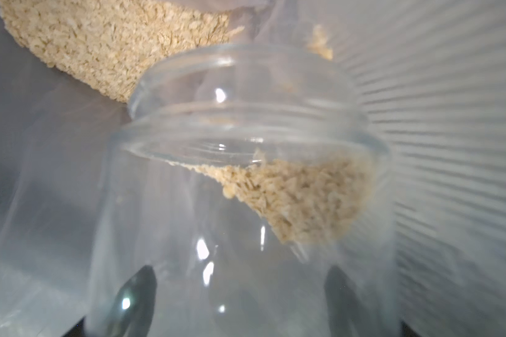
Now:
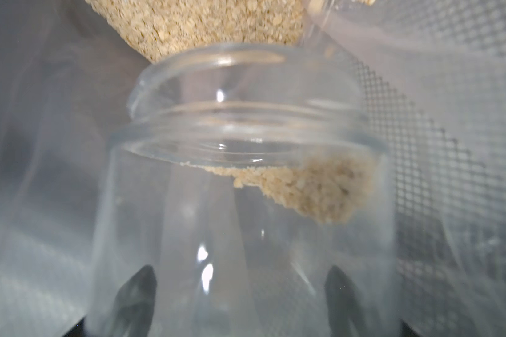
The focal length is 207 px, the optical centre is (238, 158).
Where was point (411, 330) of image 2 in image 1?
on the gripper
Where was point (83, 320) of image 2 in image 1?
on the gripper
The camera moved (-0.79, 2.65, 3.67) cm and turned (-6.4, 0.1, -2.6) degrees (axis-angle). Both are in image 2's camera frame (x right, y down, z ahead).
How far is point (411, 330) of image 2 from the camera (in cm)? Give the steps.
In image 1: it moves with the camera, so can't triangulate
Estimated depth ≈ 6.2 cm
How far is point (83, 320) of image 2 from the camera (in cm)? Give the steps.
In image 1: it moves with the camera, so can't triangulate
Estimated depth ≈ 6.5 cm
